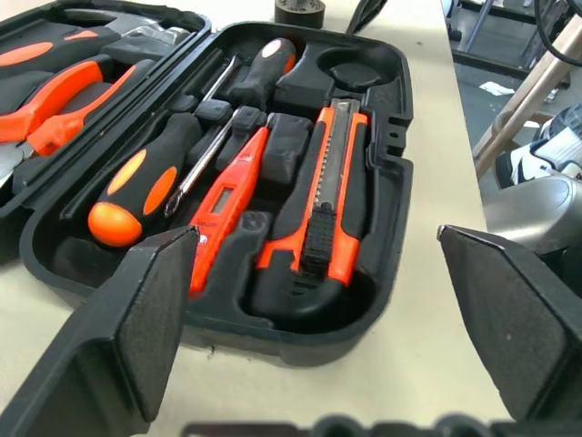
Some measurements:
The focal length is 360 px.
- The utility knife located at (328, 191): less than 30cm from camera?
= Yes.
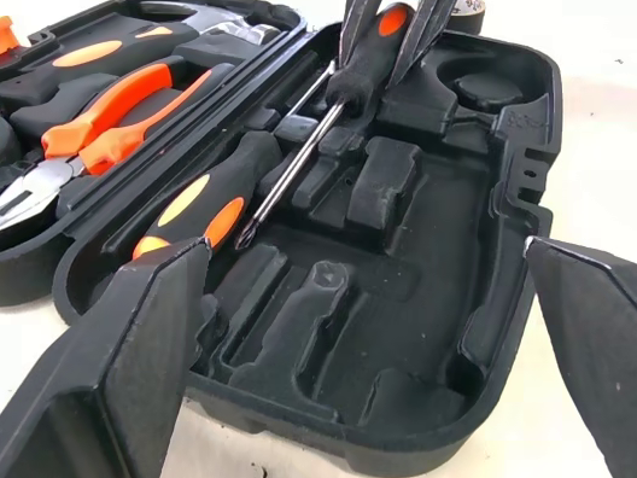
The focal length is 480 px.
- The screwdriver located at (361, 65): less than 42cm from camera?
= Yes.
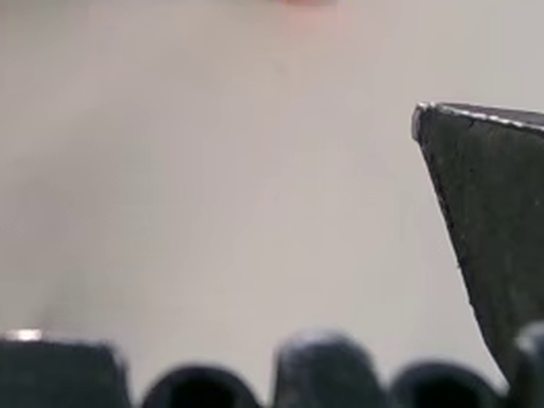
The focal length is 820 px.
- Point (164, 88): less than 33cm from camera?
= Yes.
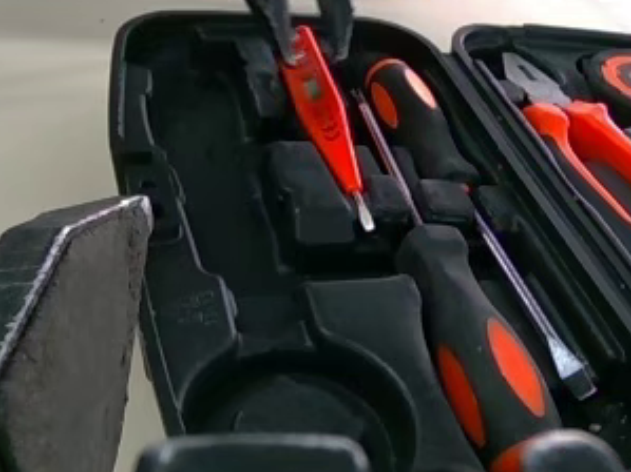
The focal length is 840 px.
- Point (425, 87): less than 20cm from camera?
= No.
